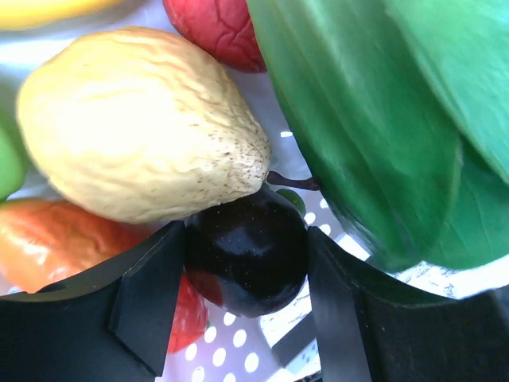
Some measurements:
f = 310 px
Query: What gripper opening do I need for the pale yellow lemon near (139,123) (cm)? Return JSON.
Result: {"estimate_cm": 6.8}
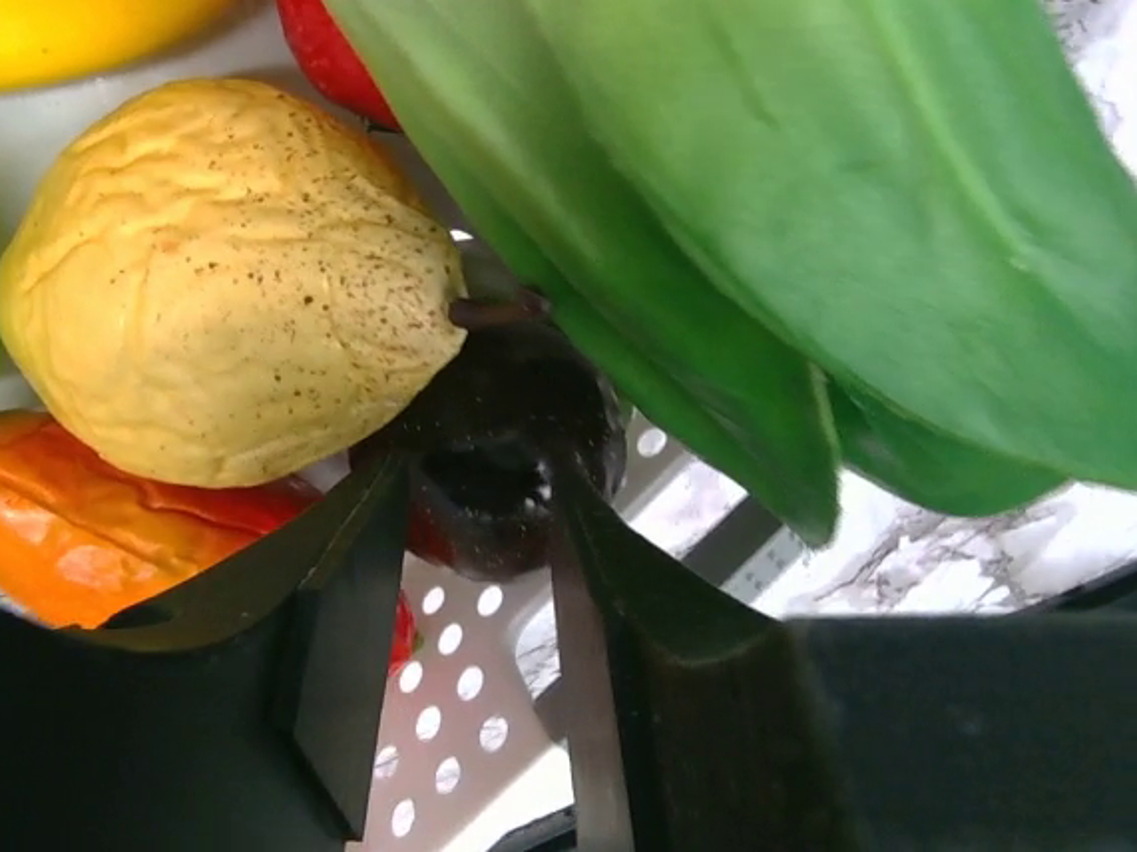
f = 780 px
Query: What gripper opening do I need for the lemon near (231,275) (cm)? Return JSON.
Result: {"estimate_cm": 6.7}
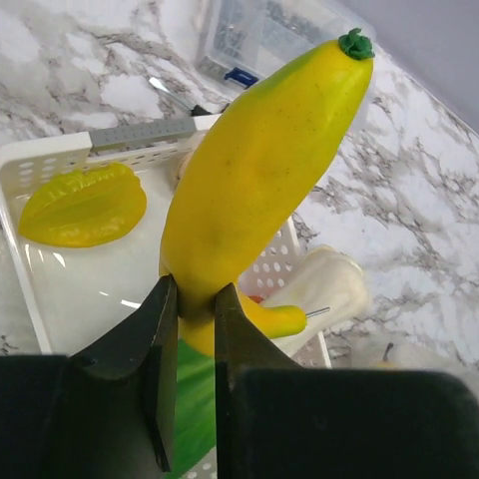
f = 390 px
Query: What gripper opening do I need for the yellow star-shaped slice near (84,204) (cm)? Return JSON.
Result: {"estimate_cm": 5.6}
